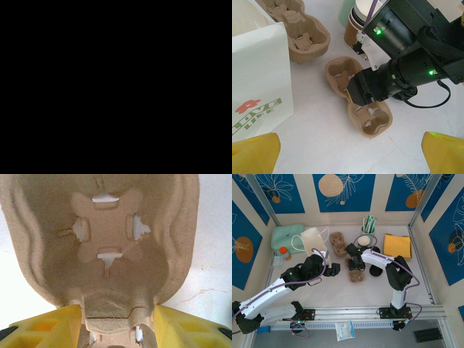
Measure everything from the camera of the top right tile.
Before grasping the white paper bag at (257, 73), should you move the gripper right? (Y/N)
N

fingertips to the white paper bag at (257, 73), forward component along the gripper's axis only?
around 3.8 cm

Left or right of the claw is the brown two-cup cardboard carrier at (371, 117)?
right

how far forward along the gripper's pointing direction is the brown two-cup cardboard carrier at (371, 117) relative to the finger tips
around 23.9 cm

